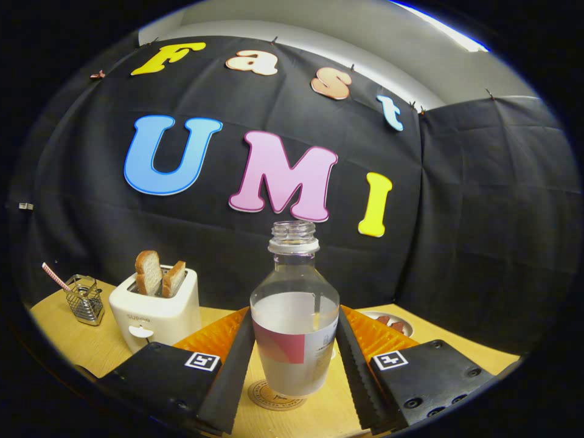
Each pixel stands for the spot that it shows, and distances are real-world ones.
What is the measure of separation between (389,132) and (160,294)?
113.7 centimetres

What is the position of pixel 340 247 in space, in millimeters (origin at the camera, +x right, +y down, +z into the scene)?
(182, 123, 717)

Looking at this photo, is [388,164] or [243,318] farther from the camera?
[388,164]

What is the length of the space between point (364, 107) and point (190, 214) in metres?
0.933

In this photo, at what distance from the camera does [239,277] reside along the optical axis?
57.1 cm

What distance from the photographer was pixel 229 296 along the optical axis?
21.92 inches

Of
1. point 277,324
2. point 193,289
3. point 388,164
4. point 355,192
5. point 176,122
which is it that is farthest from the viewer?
point 388,164

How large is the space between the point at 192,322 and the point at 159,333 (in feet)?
0.333

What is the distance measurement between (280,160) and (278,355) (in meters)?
0.609

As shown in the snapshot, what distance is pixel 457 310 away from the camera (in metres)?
0.609

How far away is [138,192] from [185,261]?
277mm

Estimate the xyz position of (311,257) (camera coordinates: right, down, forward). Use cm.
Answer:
(1.2, 2.7, 12.0)

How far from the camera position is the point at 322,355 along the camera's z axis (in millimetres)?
105

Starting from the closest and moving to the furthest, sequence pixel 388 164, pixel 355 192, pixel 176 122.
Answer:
pixel 176 122 < pixel 355 192 < pixel 388 164

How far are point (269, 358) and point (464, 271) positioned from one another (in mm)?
1027

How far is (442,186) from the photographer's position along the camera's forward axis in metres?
0.861

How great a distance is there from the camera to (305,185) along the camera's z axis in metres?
0.653

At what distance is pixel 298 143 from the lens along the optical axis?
0.647 m

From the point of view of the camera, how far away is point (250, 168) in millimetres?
582

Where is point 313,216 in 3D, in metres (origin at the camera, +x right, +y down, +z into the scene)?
(0.072, -0.011, 0.666)

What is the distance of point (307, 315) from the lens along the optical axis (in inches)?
4.00

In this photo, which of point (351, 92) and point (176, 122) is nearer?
point (176, 122)
